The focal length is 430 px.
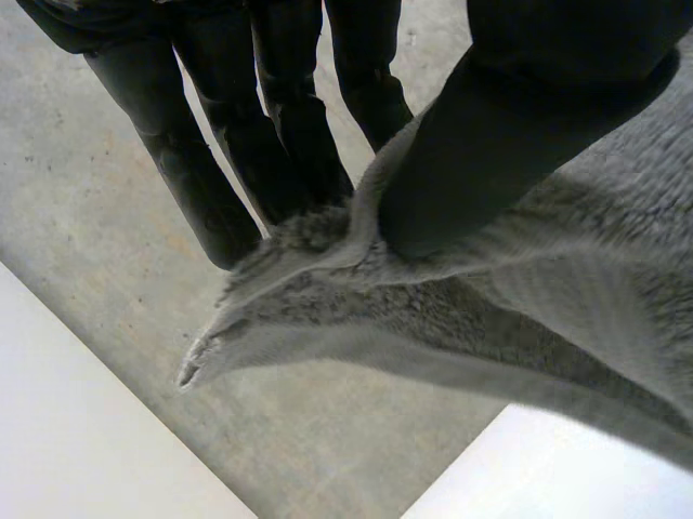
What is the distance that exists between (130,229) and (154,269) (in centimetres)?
7.0

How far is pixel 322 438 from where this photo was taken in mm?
563

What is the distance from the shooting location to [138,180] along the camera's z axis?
0.619 metres

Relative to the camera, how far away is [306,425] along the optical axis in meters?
0.581

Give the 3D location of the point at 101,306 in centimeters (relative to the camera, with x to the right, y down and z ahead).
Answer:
(-38.8, 6.9, 66.6)

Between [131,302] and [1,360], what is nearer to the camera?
[1,360]

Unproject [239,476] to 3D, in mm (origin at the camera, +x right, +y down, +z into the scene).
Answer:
(-159, 315, 623)

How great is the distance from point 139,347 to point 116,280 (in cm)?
11.1

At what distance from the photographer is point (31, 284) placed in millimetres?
642

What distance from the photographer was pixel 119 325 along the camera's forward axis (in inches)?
26.21

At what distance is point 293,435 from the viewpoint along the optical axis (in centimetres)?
59.0

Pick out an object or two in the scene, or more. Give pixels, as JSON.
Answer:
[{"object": "towel", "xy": [487, 314]}]

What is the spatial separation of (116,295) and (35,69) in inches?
13.29

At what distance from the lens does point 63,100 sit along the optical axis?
1.960ft

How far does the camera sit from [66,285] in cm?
65.5

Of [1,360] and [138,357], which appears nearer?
[1,360]

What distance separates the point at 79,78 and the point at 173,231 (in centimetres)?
24.9
